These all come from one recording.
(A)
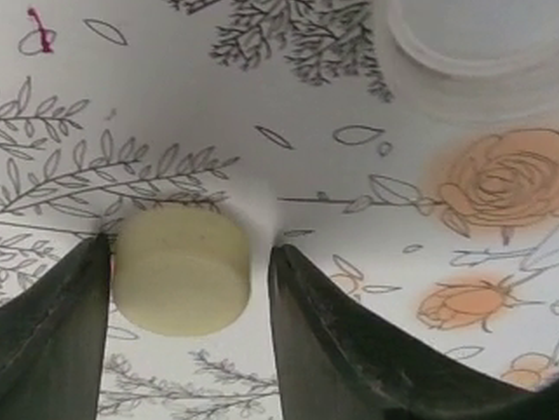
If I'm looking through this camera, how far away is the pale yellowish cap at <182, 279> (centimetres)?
13.8 centimetres.
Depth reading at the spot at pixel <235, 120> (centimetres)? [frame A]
12.5 centimetres.
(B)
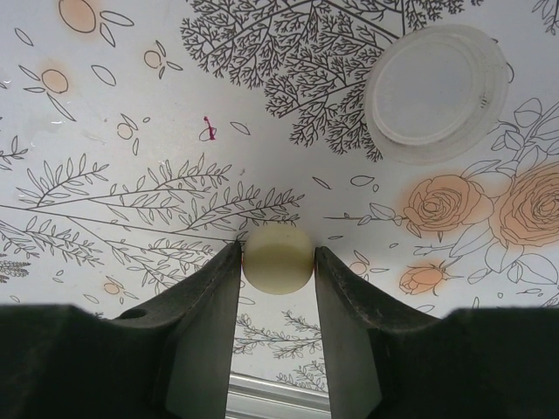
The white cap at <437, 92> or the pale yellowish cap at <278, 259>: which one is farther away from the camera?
The pale yellowish cap.
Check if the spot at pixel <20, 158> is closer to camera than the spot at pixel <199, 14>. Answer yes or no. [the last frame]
No.
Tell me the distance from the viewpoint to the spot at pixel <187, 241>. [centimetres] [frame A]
13.6 centimetres.
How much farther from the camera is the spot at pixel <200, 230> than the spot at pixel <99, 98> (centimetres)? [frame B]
2.8 centimetres.
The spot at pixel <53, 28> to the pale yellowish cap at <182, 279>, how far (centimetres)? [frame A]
5.6 centimetres.
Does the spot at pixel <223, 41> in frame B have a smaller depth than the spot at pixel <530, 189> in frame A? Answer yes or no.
Yes.
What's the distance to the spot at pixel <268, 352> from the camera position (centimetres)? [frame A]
17.9 centimetres.
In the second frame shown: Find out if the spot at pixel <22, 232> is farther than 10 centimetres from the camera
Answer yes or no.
Yes.
